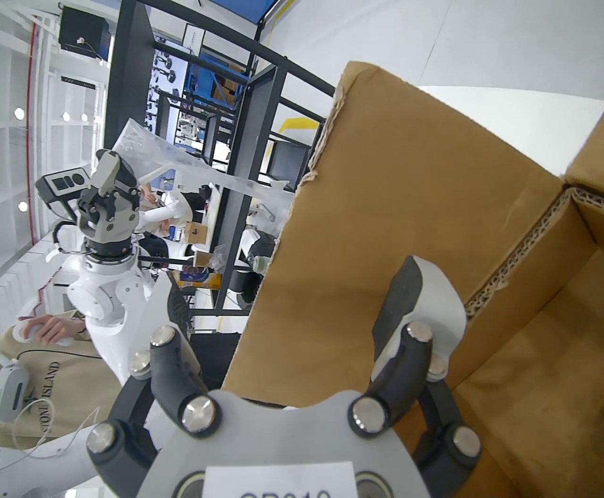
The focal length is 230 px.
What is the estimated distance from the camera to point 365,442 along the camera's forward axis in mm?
54

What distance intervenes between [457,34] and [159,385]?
1.536 metres

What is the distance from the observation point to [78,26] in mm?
2309

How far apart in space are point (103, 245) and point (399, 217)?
0.383 m

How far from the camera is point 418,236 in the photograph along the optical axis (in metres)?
0.117

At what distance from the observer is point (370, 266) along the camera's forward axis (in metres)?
0.122

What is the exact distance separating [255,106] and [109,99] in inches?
15.53

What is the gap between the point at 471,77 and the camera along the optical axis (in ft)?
2.768

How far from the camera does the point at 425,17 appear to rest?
106.9cm

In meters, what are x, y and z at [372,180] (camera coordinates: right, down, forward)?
(0.035, -0.032, 0.104)

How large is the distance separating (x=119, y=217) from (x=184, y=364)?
0.319 meters

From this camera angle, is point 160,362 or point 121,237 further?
point 121,237

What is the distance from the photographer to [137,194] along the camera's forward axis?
31.1 cm

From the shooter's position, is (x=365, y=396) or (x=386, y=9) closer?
(x=365, y=396)

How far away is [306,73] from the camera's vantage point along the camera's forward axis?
0.579m

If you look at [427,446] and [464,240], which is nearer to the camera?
[427,446]

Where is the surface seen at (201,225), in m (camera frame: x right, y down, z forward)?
(-0.699, -0.166, 1.658)

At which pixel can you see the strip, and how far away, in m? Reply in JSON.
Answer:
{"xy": [202, 173], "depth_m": 0.273}
